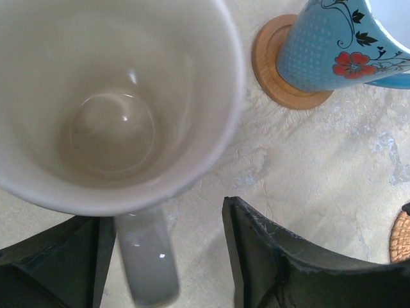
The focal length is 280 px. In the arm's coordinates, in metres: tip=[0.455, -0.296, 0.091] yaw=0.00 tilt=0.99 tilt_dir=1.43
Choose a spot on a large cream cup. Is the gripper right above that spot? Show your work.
Large cream cup: at (83, 96)
Where the gripper would land: (156, 201)
Error right in the picture: about -0.055 m
Error up in the picture: about 0.071 m
Picture right, in the arm's axes = (cos(yaw), sin(yaw)) = (cos(0.00), sin(0.00)) = (1.000, 0.000)
Picture up, in the arm's axes = (-sin(yaw), cos(yaw)) = (0.000, 1.000)
Move = error right * picture right + error up * picture up = -0.055 * (1.000, 0.000) + 0.071 * (0.000, 1.000) = (-0.055, 0.071) m
Goal = tip + move = (0.455, -0.296) + (-0.055, 0.071) = (0.400, -0.225) m
Distance to move = sqrt((-0.055)^2 + 0.071^2) = 0.090 m
Lined up (within 0.02 m)? 0.090 >= 0.02, so no
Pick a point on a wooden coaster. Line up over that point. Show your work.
Wooden coaster: at (275, 71)
Where the gripper would land: (156, 201)
Error right in the picture: about 0.104 m
Error up in the picture: about 0.116 m
Picture right, in the arm's axes = (cos(yaw), sin(yaw)) = (cos(0.00), sin(0.00)) = (1.000, 0.000)
Picture up, in the arm's axes = (-sin(yaw), cos(yaw)) = (0.000, 1.000)
Move = error right * picture right + error up * picture up = 0.104 * (1.000, 0.000) + 0.116 * (0.000, 1.000) = (0.104, 0.116) m
Goal = tip + move = (0.455, -0.296) + (0.104, 0.116) = (0.559, -0.180) m
Distance to move = sqrt(0.104^2 + 0.116^2) = 0.156 m
Lined up before the move (within 0.02 m)? 0.156 >= 0.02, so no
